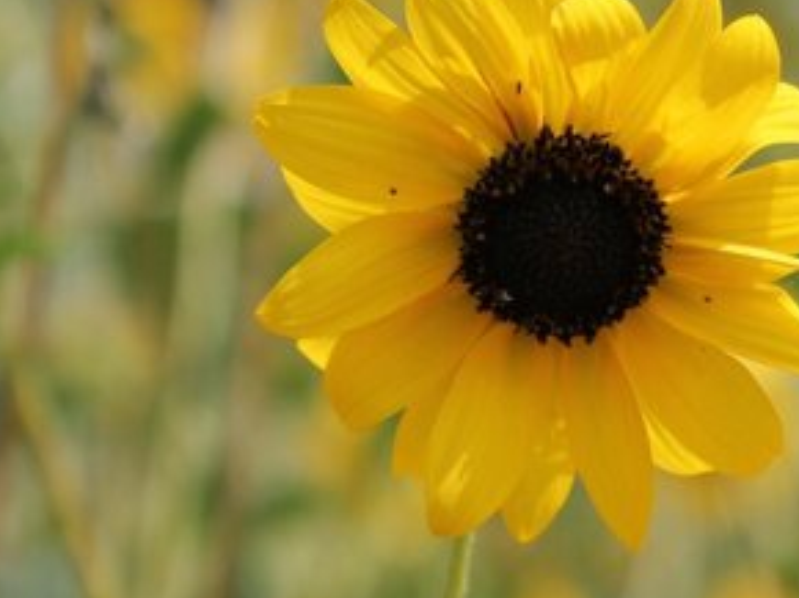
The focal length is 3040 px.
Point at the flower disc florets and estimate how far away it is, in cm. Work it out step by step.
Position in the image: (560, 235)
Edges: (472, 296), (646, 177)
Apparent size = sqrt((646 - 472)^2 + (296 - 177)^2) = 211 px
Actual size ≈ 2.3 cm
Depth = focal length * actual size / apparent size = 3040 * 2.3 / 211 = 33.1 cm
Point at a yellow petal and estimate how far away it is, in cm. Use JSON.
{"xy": [781, 202], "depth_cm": 31.7}
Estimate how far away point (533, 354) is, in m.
0.33
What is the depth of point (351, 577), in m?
0.69
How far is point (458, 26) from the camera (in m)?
0.31
